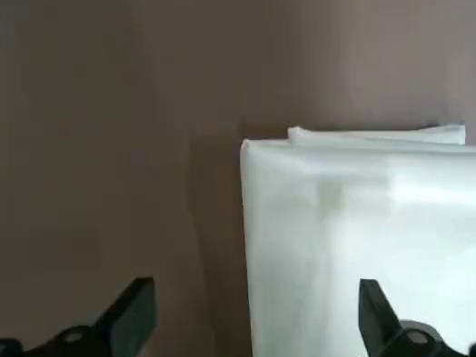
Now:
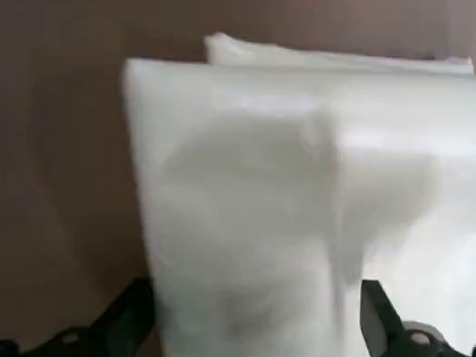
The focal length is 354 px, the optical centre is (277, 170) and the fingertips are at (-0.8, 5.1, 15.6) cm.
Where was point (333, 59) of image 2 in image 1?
[370, 139]
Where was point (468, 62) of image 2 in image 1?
[462, 128]
